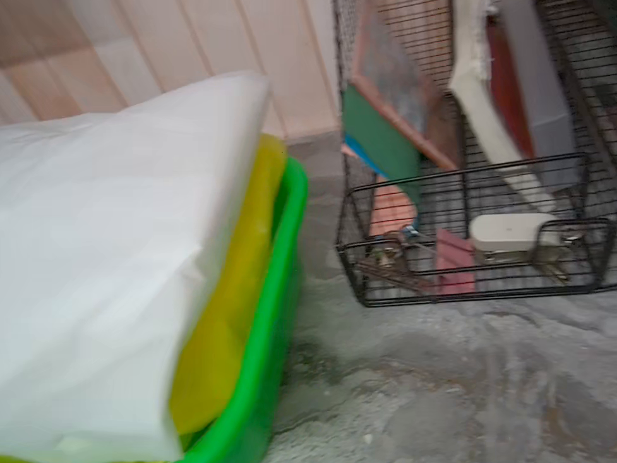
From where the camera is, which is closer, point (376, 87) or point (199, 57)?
point (376, 87)

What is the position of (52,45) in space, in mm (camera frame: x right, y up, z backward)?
(-326, 224, -644)

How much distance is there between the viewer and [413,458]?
0.261 metres

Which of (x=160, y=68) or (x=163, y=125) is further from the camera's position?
(x=160, y=68)

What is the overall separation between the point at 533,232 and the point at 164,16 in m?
0.509

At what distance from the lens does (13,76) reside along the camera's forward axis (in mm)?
687

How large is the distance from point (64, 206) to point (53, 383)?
103mm

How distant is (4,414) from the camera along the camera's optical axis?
23.3cm

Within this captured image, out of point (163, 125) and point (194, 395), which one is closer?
point (194, 395)

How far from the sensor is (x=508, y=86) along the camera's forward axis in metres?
0.357

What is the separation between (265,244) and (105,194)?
9.7 centimetres

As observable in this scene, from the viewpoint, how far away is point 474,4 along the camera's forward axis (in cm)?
36.2

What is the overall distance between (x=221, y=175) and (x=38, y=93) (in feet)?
1.810

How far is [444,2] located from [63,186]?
41.1 centimetres

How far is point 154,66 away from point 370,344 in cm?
48.1

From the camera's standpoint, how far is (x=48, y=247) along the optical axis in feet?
0.893

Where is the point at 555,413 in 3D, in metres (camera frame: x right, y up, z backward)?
(0.160, -0.110, -0.244)

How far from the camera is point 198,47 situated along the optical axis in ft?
1.962

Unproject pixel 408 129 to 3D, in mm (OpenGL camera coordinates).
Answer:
(96, 88, -393)

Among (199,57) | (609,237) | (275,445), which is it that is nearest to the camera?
(609,237)

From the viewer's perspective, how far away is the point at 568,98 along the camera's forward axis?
0.314m

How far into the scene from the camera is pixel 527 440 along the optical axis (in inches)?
9.47

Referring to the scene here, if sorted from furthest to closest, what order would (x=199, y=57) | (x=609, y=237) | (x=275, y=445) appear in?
(x=199, y=57) → (x=275, y=445) → (x=609, y=237)
